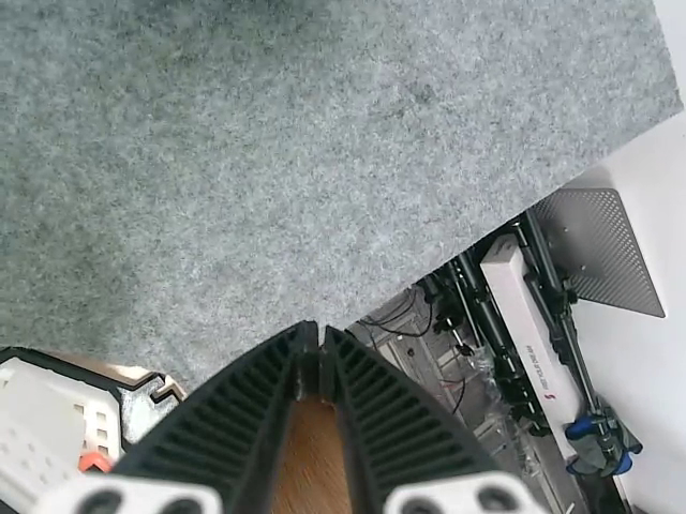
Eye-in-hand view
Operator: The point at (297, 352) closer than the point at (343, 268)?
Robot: Yes
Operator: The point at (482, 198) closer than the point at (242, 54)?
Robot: No
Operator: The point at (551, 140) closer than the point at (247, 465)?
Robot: No
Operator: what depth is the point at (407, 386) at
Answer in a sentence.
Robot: From the look of it, the point at (407, 386) is 10.4 centimetres from the camera.
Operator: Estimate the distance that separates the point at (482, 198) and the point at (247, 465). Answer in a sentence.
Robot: The 3D distance between the point at (482, 198) and the point at (247, 465) comes to 27.1 centimetres.
